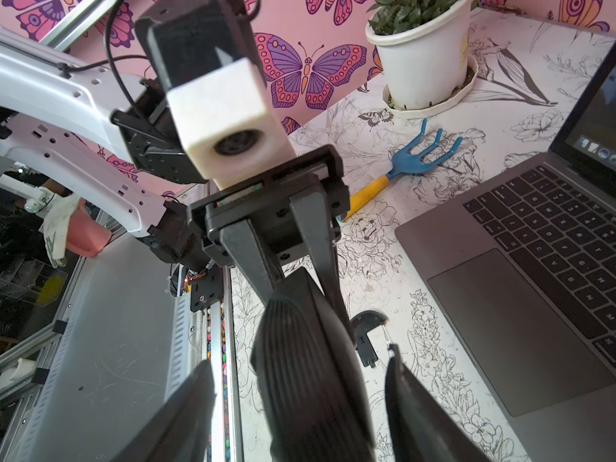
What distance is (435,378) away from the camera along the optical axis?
283 mm

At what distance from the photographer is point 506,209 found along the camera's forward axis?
0.330m

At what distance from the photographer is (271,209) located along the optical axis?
5.96 inches

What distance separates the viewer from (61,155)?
31.0 centimetres

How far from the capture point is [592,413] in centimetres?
22.0

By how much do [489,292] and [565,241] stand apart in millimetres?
91

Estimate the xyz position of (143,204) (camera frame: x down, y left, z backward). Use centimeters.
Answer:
(-3.9, 25.9, -39.5)

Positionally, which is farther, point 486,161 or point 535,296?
point 486,161

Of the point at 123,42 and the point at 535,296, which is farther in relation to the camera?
the point at 123,42

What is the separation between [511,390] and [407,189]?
26.4 centimetres

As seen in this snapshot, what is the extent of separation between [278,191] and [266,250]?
3.4 cm

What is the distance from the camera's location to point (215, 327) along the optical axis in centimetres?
44.6

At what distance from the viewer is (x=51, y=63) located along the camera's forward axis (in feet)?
0.709

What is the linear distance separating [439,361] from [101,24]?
776mm

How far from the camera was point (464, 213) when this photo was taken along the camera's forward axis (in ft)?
1.154

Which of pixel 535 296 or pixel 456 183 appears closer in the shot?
pixel 535 296

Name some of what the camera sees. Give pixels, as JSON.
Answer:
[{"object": "wireless mouse", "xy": [307, 360]}]

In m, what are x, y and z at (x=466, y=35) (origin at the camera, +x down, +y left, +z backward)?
(-0.291, -0.252, -0.419)
